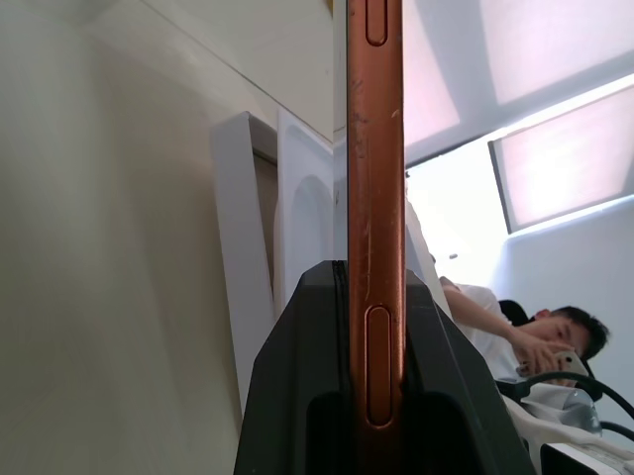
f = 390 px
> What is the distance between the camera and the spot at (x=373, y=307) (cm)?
6.2
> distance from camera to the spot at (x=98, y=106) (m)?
0.155
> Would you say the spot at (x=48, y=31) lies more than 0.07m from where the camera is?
yes
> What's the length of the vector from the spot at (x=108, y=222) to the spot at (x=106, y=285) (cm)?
2.4
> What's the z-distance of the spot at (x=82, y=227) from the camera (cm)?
13.1
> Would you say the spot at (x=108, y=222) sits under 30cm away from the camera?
yes
